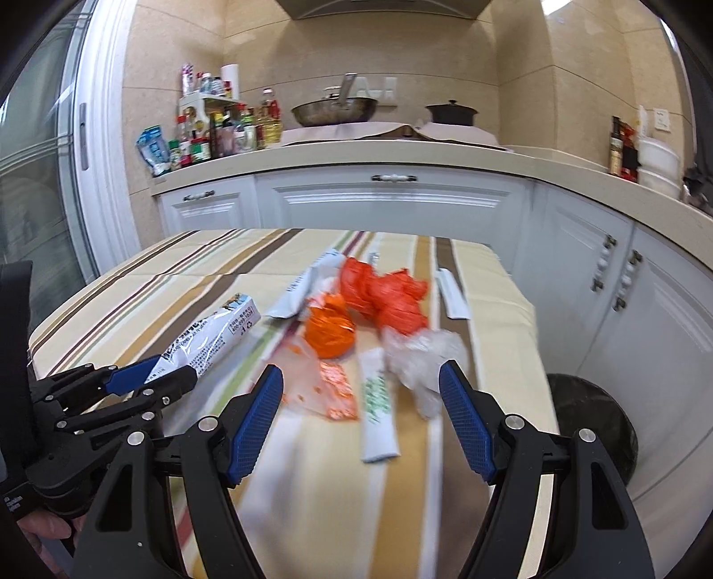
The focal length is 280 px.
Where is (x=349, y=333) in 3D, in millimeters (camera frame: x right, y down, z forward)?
(-8, 27, 212)

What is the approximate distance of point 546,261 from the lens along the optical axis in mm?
610

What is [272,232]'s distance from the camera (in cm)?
53.1

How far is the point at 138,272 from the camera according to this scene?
15.88 inches

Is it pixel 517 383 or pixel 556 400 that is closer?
pixel 517 383

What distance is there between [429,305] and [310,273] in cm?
12.7

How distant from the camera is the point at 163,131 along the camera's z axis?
647mm

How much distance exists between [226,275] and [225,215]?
1.617ft

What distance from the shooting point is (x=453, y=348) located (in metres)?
0.174

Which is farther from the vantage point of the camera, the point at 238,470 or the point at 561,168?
the point at 561,168

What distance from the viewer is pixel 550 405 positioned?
15.7 centimetres

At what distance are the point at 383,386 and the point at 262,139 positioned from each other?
104.4 centimetres

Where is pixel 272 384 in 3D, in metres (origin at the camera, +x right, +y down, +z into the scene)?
(-0.036, 0.034, 0.104)

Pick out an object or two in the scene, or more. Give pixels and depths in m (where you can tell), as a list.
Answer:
- counter (401, 156): 0.619 m
- paper strip (452, 296): 0.278 m
- dark round bin (600, 405)
- orange wad (330, 332): 0.199 m
- chopstick wrapper (378, 410): 0.159 m

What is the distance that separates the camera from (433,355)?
0.154 metres

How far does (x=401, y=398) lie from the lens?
0.588 feet

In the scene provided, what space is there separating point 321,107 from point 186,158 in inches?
18.87

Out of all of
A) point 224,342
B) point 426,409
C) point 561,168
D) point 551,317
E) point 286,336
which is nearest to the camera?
point 426,409
